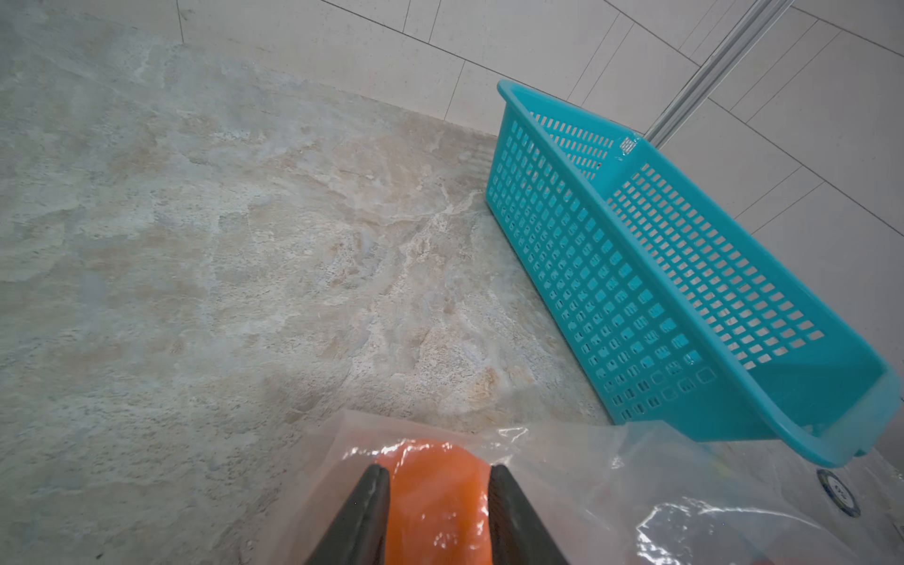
whats the distance to the basket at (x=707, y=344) from the gripper fingers
[centimetres] Format: JSON
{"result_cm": 15.7}

